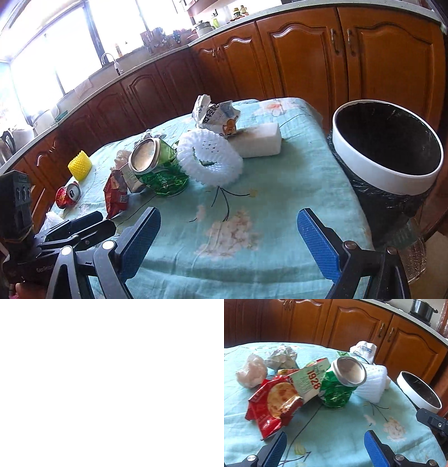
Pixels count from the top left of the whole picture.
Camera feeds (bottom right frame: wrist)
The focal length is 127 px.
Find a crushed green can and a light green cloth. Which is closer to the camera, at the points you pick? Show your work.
Crushed green can: at (340, 384), depth ≈ 19.4 cm
Light green cloth: at (323, 463), depth ≈ 15.7 cm
Depths: 15.7 < 19.4
Closer to the camera: light green cloth
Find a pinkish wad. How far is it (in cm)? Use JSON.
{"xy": [252, 371], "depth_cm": 21.3}
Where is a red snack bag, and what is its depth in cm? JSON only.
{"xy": [274, 404], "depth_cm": 17.3}
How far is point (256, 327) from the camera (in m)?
1.162
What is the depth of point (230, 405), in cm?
18.2
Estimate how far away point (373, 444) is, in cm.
9.3
